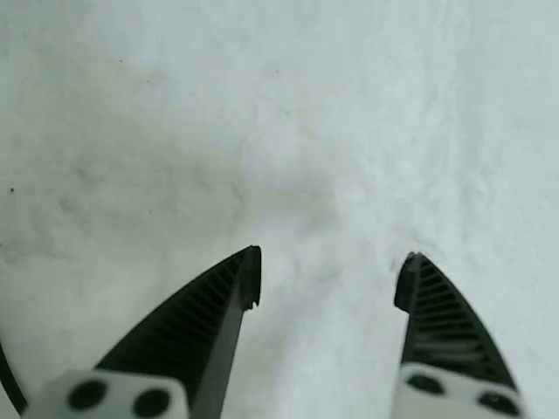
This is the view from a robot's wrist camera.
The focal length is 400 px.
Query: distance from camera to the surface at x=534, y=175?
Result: 0.160 m.
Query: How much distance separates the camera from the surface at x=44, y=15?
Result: 0.151 m.
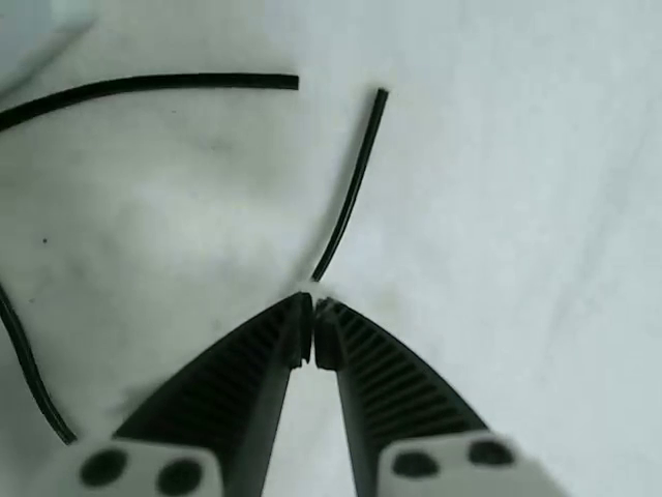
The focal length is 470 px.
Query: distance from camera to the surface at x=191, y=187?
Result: 0.150 m.
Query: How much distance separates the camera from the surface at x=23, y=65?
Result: 0.135 m.
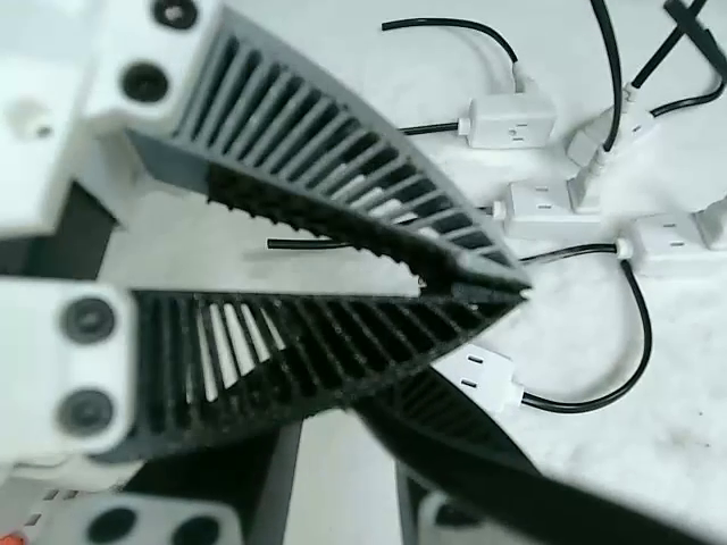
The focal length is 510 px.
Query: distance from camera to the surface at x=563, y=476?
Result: 0.231 m.
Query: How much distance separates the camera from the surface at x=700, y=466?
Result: 0.231 m.
